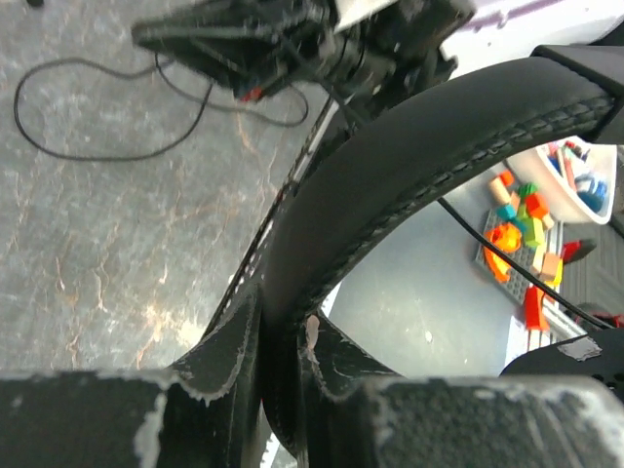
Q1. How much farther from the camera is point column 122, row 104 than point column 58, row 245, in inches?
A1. Approximately 3.3 inches.

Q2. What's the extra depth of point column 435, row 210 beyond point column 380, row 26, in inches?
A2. Approximately 16.7 inches.

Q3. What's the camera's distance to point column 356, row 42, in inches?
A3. Approximately 12.8 inches.

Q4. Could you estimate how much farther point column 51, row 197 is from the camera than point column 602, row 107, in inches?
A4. Approximately 13.3 inches.

